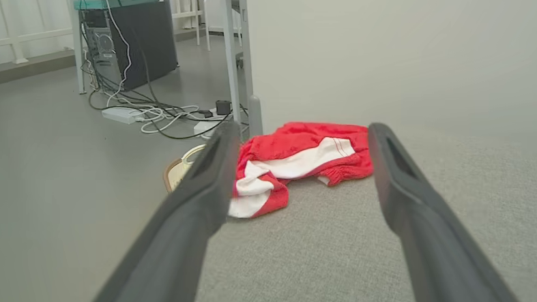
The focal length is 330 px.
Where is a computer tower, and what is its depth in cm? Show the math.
Pixel: (142, 20)
Opposite edges: (87, 49), (172, 31)
Size in pixels = sqrt((172 - 87)^2 + (49 - 31)^2) = 87 px
Real size: about 47.2 cm
Depth = focal length * real size / size in pixels = 330 * 47.2 / 87 = 179.0 cm
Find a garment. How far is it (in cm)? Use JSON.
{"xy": [309, 149], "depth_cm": 40.3}
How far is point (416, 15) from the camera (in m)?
0.754
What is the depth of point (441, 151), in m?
0.445
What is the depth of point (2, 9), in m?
2.085
